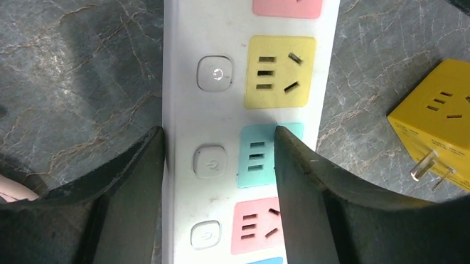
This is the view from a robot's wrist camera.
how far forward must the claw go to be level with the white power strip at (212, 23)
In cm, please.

2.1

